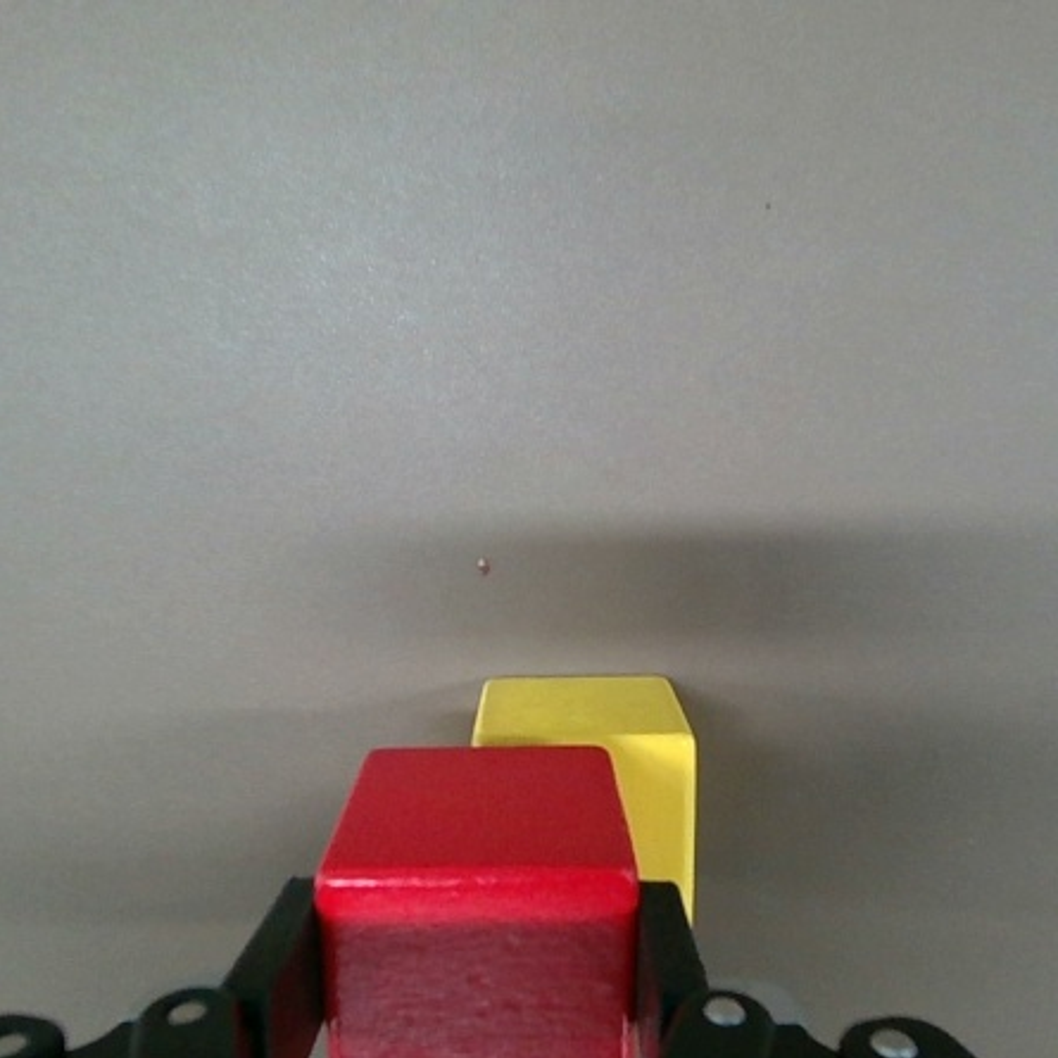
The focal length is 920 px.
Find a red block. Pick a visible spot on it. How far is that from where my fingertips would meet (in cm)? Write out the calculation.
Where the fingertips would meet: at (479, 929), depth ~ 16.4 cm
Red block: at (479, 890), depth ~ 14.5 cm
Forward = object depth - fingertip depth = 14.5 - 16.4 = -1.9 cm
Right of the fingertips ~ 0.1 cm
Down from the fingertips ~ -1.3 cm
Distance = sqrt(forward**2 + right**2 + down**2) = sqrt((-1.9)**2 + 0.1**2 + (-1.3)**2) = 2.3 cm
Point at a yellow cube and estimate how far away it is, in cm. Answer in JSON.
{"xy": [628, 714], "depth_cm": 22.1}
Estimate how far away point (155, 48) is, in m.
0.220
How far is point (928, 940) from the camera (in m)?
0.263
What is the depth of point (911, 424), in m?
0.236
